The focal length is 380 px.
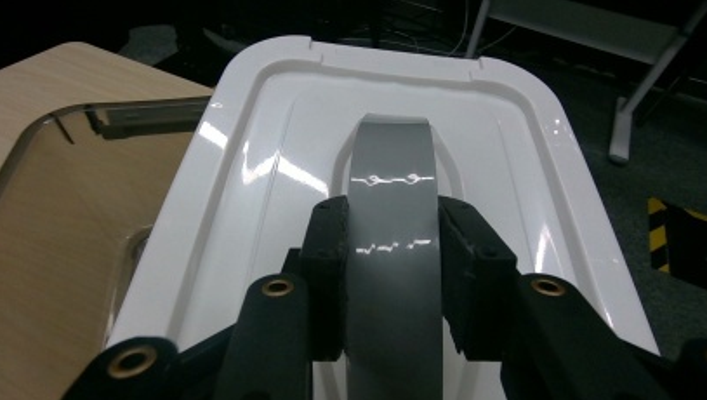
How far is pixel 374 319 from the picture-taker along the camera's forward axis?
0.298 feet

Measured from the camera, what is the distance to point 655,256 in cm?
122.4

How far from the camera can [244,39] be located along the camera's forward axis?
73.84 inches

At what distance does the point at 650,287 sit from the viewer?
1.15 m

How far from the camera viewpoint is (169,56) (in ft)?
5.76

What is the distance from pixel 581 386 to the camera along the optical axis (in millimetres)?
48

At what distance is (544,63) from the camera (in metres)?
2.08

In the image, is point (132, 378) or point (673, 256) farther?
point (673, 256)

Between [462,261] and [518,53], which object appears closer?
[462,261]

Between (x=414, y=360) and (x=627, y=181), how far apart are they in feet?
5.74

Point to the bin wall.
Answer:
(527,124)

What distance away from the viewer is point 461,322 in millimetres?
82

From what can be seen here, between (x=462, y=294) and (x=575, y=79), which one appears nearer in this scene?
(x=462, y=294)

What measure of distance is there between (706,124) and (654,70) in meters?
0.55

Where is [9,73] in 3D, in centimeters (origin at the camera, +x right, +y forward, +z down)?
(-45.7, 50.5, -16.8)

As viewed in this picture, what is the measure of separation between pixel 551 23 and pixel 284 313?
79.80 inches

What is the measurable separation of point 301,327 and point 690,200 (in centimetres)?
189.3

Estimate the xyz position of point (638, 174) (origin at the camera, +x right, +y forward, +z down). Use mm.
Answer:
(1155, 1508, -102)
